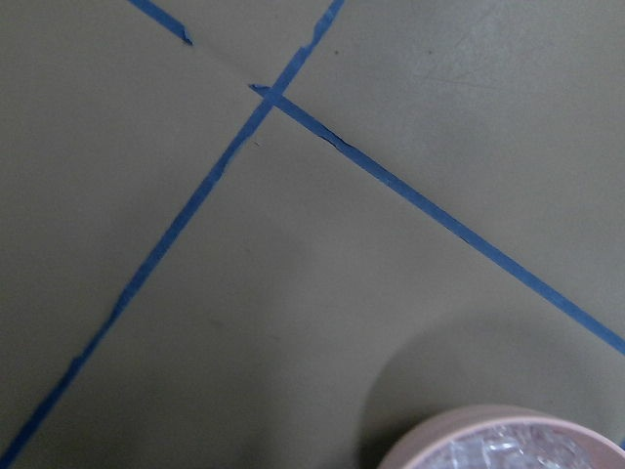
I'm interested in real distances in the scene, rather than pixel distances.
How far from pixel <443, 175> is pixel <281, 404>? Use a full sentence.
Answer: The direct distance between pixel <281, 404> and pixel <443, 175> works out to 22.2 centimeters.
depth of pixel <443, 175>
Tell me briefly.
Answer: Pixel <443, 175> appears at a camera distance of 35.9 centimeters.
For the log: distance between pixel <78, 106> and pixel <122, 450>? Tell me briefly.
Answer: Straight-line distance, pixel <78, 106> to pixel <122, 450>: 27.0 centimeters.
